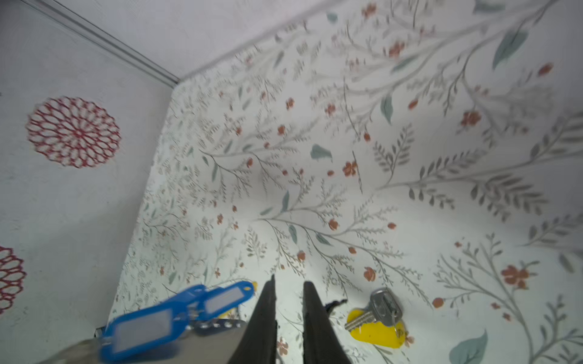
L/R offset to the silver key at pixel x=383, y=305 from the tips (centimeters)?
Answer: Right by 8.4cm
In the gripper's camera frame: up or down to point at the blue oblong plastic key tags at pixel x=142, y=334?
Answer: Down
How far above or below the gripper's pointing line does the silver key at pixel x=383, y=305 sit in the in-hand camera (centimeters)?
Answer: Down by 8.8cm
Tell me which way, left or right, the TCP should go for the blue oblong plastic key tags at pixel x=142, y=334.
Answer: Left
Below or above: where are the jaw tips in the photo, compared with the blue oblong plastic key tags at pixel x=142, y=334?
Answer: Above
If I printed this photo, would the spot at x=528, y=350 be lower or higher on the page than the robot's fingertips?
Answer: Lower
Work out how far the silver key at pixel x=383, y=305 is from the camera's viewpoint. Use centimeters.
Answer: 17.9cm
